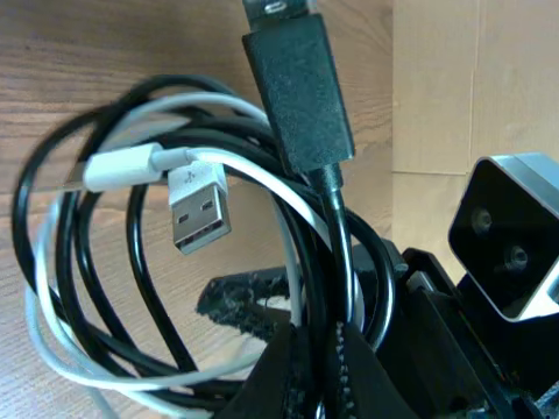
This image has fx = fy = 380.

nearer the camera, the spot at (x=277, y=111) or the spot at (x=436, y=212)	The spot at (x=277, y=111)
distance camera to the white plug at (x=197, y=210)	0.10 m
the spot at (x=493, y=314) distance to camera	0.13 m
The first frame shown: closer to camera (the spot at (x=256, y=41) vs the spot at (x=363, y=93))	The spot at (x=256, y=41)
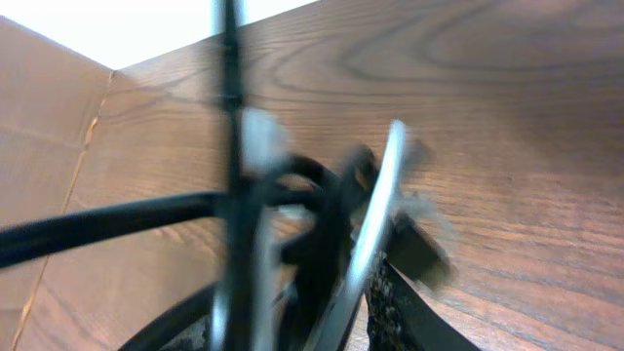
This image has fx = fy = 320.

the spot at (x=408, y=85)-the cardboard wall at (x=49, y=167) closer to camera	The spot at (x=408, y=85)
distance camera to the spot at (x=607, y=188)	0.20 m
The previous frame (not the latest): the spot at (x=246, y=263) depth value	0.45 m
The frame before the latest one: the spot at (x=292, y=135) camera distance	0.09 m
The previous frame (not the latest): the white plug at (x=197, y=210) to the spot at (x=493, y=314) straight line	0.11 m
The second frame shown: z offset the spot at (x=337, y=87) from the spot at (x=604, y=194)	0.16 m
